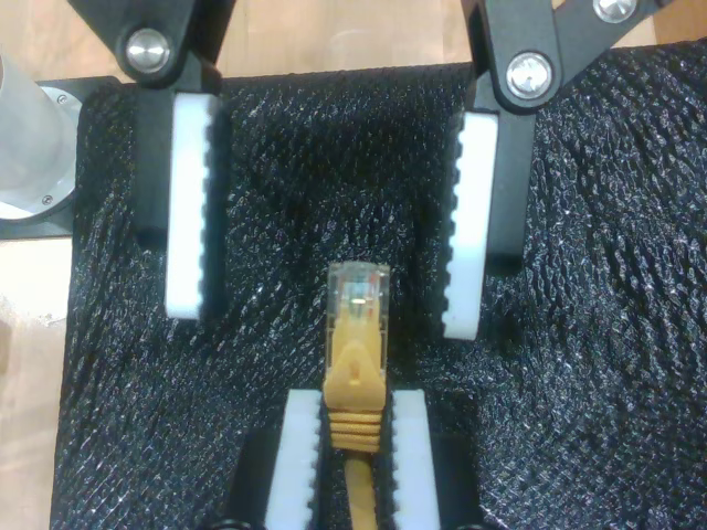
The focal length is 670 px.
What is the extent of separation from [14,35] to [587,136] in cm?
54.2

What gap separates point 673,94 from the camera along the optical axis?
0.44 m

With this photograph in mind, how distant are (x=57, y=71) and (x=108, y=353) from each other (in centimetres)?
32.2

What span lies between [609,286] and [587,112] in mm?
117

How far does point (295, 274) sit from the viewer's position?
1.479ft

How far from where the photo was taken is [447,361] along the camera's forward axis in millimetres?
427

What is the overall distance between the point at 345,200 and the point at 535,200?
0.413 feet

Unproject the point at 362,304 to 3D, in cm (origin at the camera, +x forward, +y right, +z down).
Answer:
(13.5, 0.0, 0.8)

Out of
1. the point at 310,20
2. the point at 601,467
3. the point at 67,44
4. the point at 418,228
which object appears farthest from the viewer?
the point at 67,44

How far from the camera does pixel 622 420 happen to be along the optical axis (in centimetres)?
40.7

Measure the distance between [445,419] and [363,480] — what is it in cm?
28.6

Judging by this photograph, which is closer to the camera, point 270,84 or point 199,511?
point 199,511

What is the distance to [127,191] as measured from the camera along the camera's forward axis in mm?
480

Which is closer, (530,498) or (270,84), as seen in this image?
(530,498)

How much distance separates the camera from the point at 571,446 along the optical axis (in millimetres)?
407

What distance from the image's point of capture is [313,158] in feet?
1.54

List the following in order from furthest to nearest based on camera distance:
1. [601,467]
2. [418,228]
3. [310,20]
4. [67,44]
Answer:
[67,44], [310,20], [418,228], [601,467]

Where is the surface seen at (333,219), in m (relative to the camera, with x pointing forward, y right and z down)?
(0.457, -0.020, -0.030)

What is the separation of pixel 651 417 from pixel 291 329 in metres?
0.23

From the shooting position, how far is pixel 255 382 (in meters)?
0.44

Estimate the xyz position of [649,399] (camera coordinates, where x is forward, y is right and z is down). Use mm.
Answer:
(409, 173, 82)

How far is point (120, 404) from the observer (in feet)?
1.47
